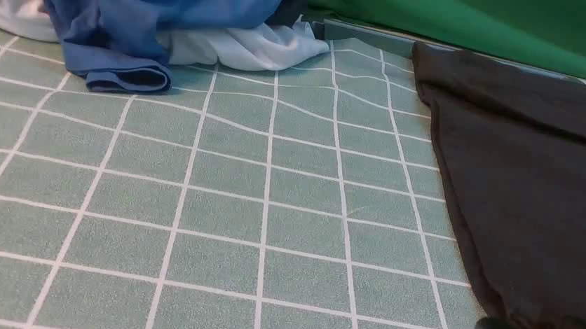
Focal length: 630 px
depth at the spot at column 124, row 85: 47.5 cm
the spot at column 477, row 79 compared to the spot at column 566, row 197, nearer: the spot at column 566, row 197
closer one (the spot at column 245, row 264, the spot at column 370, row 61): the spot at column 245, row 264
camera depth of the spot at column 121, row 243: 33.9 cm
the spot at column 535, row 56 depth from viewpoint: 66.8 cm
